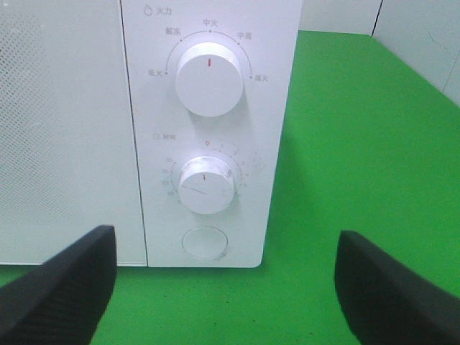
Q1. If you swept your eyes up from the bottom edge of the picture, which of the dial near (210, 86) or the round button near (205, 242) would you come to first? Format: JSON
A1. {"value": "the round button"}

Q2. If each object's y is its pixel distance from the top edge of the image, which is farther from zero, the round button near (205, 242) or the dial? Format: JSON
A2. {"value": "the round button"}

